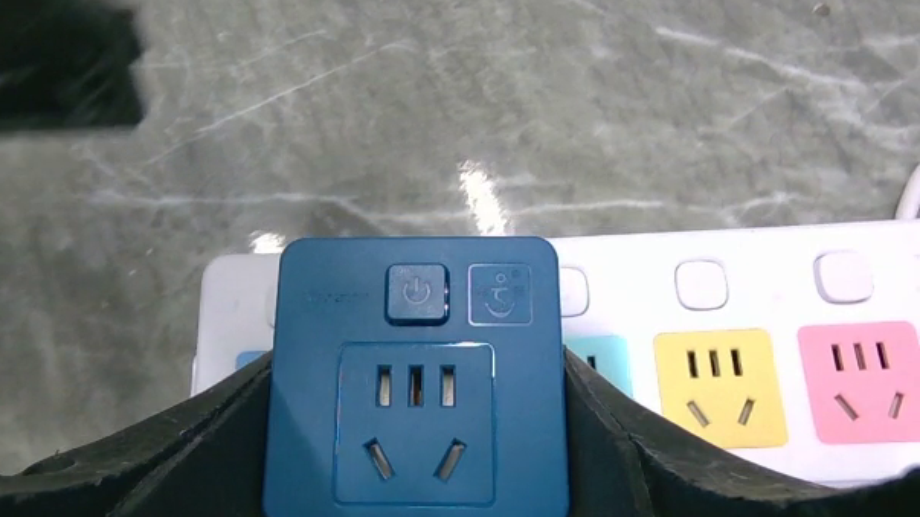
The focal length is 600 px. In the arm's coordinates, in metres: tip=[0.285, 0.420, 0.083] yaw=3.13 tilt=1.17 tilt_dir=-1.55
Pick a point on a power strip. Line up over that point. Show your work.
Power strip: pixel (769, 339)
Where the gripper would land: (421, 361)
Error right in the picture ≈ 0.099 m
Error up in the picture ≈ 0.011 m
Picture right, in the arm's axes = (cos(yaw), sin(yaw)) = (cos(3.13), sin(3.13)) = (-1.000, 0.012)
Picture up, in the arm's axes = (-sin(yaw), cos(yaw)) = (-0.012, -1.000)
Move = error right * picture right + error up * picture up = 0.099 * (-1.000, 0.012) + 0.011 * (-0.012, -1.000) = (-0.099, -0.010) m
New position = tip + move = (0.285, 0.420) + (-0.099, -0.010) = (0.186, 0.410) m
Length of the move = sqrt((-0.099)^2 + (-0.010)^2) = 0.100 m
Already lined up (within 0.02 m)? 0.100 >= 0.02, so no
